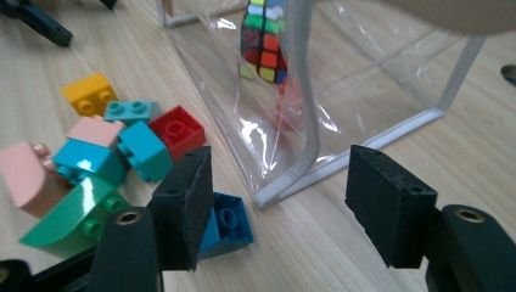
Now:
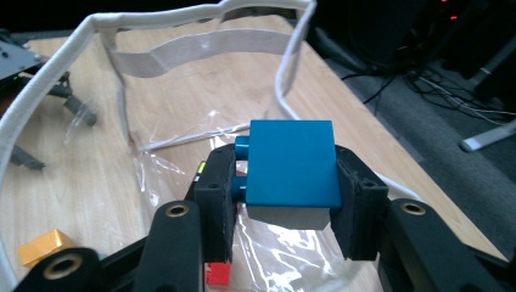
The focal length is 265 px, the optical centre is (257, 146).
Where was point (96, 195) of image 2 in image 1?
[134, 62]
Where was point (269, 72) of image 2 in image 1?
out of view
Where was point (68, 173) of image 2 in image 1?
[98, 47]
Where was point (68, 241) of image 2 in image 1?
[114, 92]
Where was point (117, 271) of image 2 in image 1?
on the gripper
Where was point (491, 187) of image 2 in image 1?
out of view
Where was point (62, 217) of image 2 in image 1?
hidden
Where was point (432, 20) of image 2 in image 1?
out of view
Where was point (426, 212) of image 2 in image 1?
on the gripper
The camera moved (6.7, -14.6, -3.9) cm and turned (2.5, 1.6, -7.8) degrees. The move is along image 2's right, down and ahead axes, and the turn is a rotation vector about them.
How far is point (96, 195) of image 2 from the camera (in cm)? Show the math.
Match in image 1: (134, 62)
Lens distortion: small
Corrected for the turn = (134, 62) rotated by (-2.5, -1.6, 7.8) degrees = (139, 57)
Shift in y = 57 − 195 = -138 px
Pixels from centre = 57 − 146 = -89 px
Depth = (focal length × move down − pixels from centre × move ahead) / shift = (265 × (-14.6) − (-89) × (-3.9)) / (-138) = (-3869 − 347.1) / (-138) = -4216.1 / (-138) = 30.6 cm
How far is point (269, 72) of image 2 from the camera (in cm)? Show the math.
Match in image 1: out of view, so can't triangulate
Depth ≈ 48.7 cm
